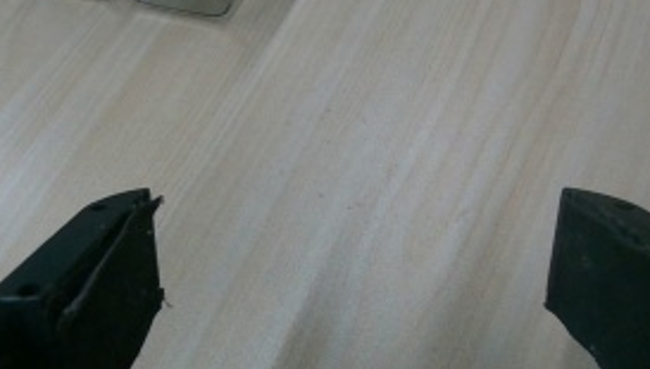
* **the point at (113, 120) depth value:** 185 millimeters
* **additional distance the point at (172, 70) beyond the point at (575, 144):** 48 millimeters
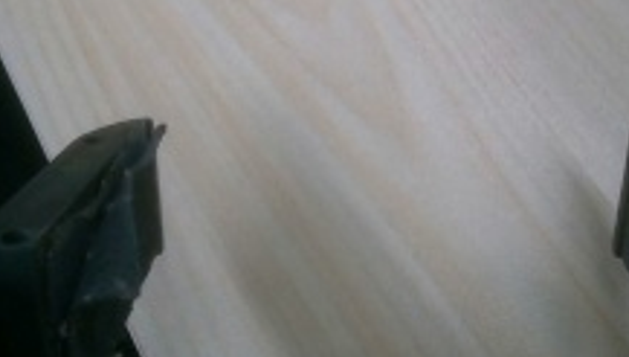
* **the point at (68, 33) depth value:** 137 millimeters
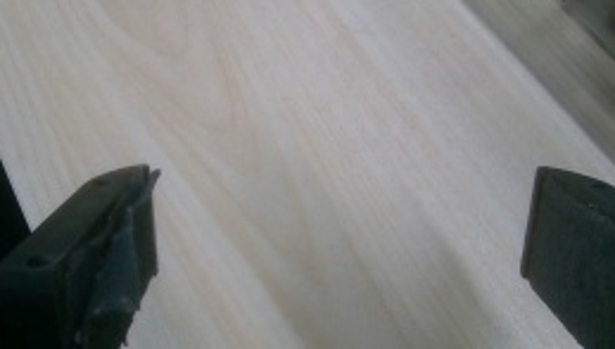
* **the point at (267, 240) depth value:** 140 millimeters
